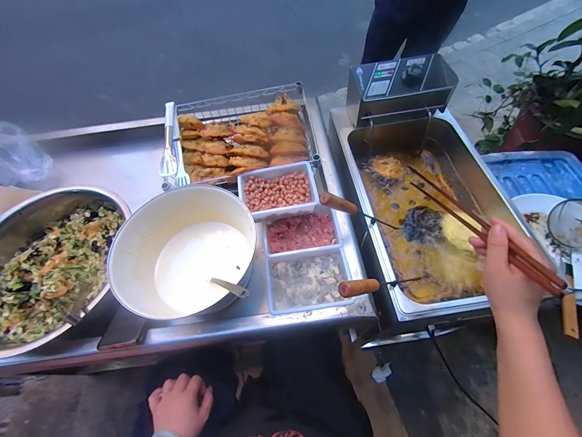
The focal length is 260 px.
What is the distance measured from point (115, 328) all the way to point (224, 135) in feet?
1.669

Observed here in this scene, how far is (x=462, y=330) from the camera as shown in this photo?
107.3cm

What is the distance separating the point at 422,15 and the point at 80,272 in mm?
1576

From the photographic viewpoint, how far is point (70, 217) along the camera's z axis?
0.665 meters

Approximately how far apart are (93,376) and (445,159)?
166.0cm

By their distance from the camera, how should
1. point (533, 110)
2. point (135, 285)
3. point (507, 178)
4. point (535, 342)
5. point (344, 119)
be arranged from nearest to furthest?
point (535, 342), point (135, 285), point (344, 119), point (507, 178), point (533, 110)

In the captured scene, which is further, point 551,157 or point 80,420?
point 80,420

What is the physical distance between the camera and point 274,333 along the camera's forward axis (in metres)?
0.505

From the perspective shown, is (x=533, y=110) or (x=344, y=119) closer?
(x=344, y=119)

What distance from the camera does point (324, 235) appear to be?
2.020 feet

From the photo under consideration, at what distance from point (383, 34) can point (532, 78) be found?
0.666 m

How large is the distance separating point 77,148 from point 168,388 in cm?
78.4

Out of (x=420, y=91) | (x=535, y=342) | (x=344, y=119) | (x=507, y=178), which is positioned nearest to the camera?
(x=535, y=342)

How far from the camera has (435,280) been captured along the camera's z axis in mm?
608

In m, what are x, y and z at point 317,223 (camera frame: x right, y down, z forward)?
(0.065, 0.012, 0.631)

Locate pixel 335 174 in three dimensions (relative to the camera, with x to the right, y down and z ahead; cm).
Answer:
(11.6, -11.7, 68.5)

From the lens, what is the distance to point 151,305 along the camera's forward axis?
49.8 centimetres

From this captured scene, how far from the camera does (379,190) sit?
0.741m

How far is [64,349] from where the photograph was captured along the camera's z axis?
1.684 ft

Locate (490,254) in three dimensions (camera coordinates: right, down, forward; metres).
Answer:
(0.268, 0.048, 0.349)

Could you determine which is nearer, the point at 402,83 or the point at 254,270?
the point at 254,270

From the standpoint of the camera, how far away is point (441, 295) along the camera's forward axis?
0.584 m

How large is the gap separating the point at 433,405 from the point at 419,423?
95 millimetres
